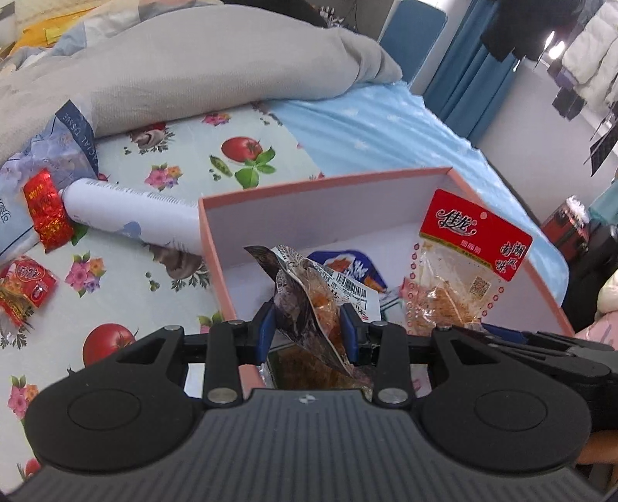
Locate the red-topped snack packet and estimate the distance from the camera (mm). Don't guess: give "none" if it isn't shown. (464, 263), 224 mm
Where along the depth axis is the spot at (206, 135), counting from the camera? A rough figure will do. The spot at (206, 135) lies at roughly 444 mm from the camera.
So how far away from us is the flowered cloth at pixel (185, 155) in this picture? A rough figure will do. Don't guess: give "none" if it isn't shown. Relative to the camera, the flowered cloth at pixel (185, 155) sits at a depth of 407 mm.
At which pixel can you see a pink box, and how far away, in mm? Don't guess: give "none" if it isn't shown. (321, 184), 276 mm
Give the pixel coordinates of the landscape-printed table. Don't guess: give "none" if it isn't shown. none
Depth-wise, the spot at (393, 31) or the white tube: which comes first? Don't guess: give "none" if it isn't shown. Of the spot at (393, 31) and the white tube, the camera is closer to the white tube.
